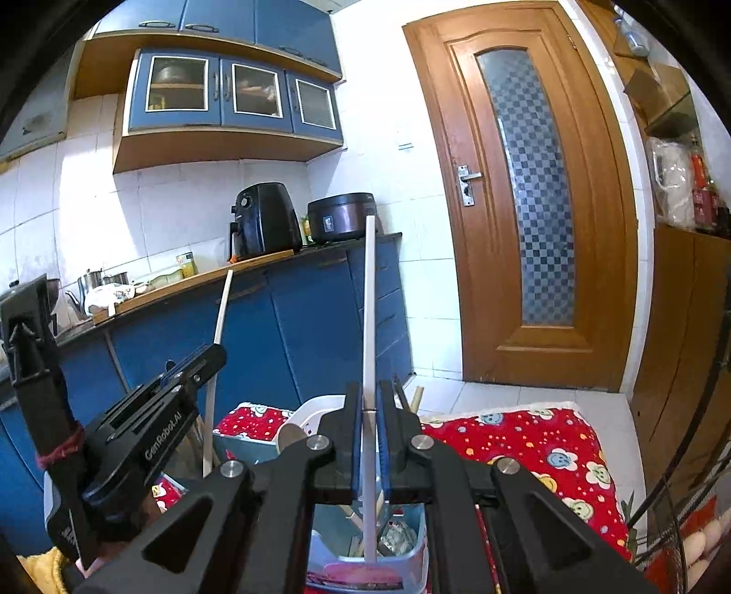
Which is further into the scene, the spot at pixel (193,442) or the spot at pixel (211,276)? Reply in plain English.
Answer: That's the spot at pixel (211,276).
Quick check: how far is the spot at pixel (211,276) from the spot at pixel (519,255) in mm? Roughly is fine. Reply in plain English.
Answer: Just about 1123 mm.
Measure how far the spot at pixel (196,510) and the spot at pixel (367,420) are from each other. (in mm) Roughly is fine. Reply in plain English.
Answer: It's about 79 mm.
